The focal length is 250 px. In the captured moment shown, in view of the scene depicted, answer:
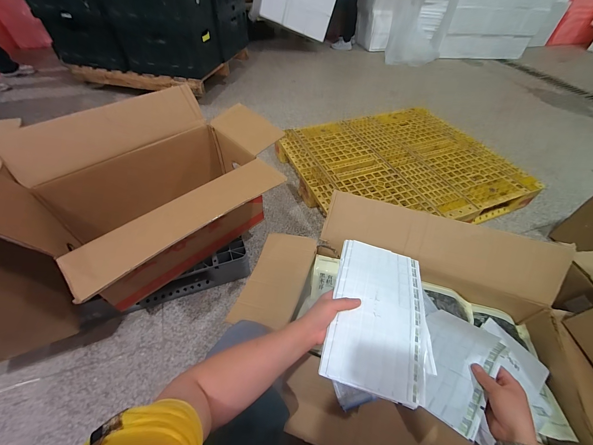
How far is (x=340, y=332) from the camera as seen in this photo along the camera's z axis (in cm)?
44.1

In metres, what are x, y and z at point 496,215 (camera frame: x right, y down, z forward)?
(1.153, -0.041, 1.464)

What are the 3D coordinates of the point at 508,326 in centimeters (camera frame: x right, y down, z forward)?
(57.1, 28.0, 68.3)

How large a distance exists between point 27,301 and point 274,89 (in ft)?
8.145

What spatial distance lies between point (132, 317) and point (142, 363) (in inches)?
7.76

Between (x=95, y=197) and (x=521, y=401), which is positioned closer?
(x=521, y=401)

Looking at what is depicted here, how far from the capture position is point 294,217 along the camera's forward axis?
4.474 ft

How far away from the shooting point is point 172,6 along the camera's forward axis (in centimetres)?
166.3

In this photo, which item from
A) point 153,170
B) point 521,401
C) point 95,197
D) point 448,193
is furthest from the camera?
point 448,193

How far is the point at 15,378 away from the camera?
859 mm

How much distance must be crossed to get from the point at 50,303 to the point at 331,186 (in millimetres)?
1151

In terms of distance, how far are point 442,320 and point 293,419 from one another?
0.376m

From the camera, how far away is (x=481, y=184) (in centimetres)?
141.5

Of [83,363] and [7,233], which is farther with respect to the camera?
[83,363]

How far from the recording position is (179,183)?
1.094 metres

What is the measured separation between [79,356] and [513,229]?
2.113m

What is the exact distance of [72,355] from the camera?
2.958 feet

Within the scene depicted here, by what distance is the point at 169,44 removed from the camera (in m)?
1.899

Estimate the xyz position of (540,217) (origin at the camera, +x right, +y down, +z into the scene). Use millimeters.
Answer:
(1453, -32, 1512)

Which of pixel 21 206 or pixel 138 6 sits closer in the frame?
pixel 21 206

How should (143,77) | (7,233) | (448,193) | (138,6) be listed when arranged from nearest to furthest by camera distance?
(7,233)
(448,193)
(138,6)
(143,77)

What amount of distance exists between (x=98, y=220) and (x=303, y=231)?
849 millimetres

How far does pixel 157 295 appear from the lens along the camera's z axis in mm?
1020
